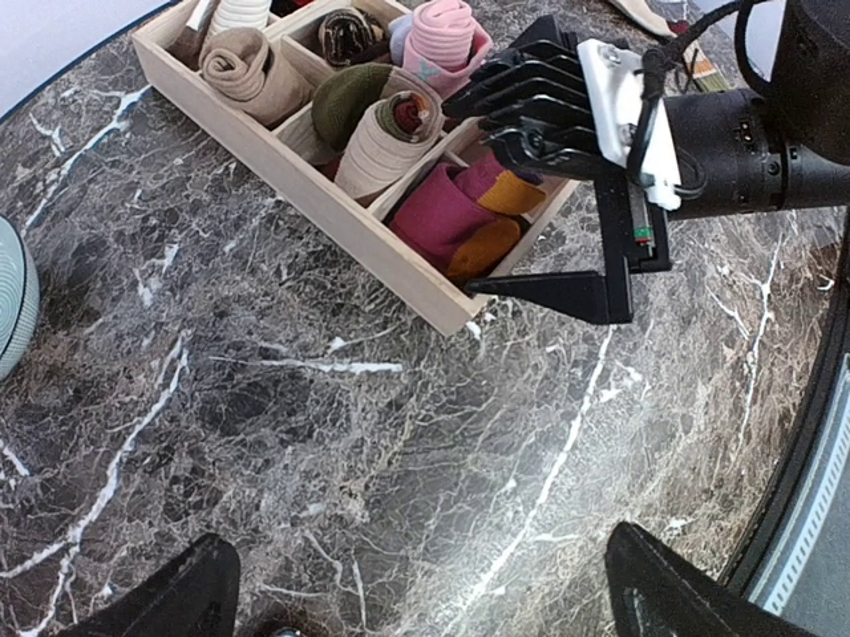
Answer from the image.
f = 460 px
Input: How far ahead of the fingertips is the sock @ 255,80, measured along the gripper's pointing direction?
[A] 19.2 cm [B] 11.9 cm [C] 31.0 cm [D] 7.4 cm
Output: A
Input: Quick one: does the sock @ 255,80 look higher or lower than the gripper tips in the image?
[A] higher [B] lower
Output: A
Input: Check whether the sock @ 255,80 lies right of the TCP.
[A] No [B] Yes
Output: A
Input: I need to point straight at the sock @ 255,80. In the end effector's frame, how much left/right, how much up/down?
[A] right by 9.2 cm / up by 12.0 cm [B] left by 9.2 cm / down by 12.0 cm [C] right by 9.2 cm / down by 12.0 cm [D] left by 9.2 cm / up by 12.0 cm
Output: D
